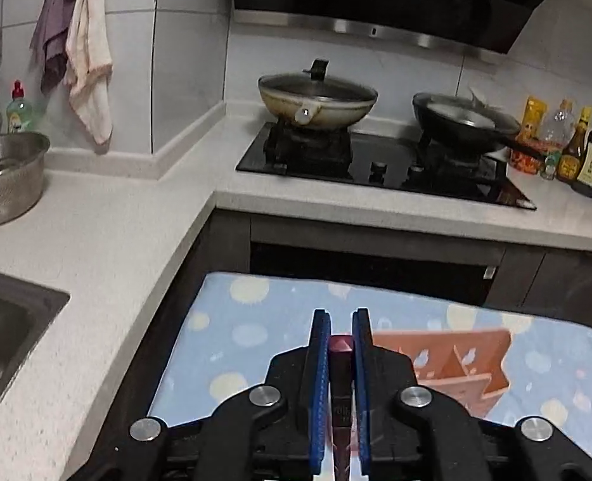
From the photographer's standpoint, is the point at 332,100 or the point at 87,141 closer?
the point at 87,141

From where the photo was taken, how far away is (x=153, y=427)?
73mm

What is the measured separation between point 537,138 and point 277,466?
1436 millimetres

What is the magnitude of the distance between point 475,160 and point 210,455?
110.7 cm

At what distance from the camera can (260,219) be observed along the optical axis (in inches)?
32.68

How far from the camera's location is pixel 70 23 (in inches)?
23.29

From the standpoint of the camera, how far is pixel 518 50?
3.520 ft

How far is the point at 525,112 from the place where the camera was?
1.164m

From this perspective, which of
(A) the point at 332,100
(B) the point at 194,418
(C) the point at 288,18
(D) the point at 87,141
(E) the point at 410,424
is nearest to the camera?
(E) the point at 410,424

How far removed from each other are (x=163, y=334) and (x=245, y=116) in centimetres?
92.0

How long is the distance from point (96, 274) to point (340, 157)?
0.678 meters

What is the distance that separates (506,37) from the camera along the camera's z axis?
3.149 ft

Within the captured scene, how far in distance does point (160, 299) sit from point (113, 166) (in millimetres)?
399

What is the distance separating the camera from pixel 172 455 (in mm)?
72

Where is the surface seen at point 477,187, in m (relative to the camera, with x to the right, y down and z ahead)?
(0.473, -0.137, 0.935)

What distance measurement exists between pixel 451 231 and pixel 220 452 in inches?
32.01

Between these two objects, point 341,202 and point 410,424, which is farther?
point 341,202

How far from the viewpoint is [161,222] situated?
25.96 inches

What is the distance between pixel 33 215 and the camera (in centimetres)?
62.9

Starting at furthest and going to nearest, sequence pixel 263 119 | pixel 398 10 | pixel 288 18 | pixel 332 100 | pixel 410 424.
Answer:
pixel 263 119, pixel 288 18, pixel 398 10, pixel 332 100, pixel 410 424

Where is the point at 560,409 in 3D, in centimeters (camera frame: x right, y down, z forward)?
(37.0, 25.4, 42.8)

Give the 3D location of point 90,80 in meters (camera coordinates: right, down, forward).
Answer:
(-0.423, -0.310, 0.661)

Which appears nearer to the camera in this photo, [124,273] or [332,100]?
[124,273]
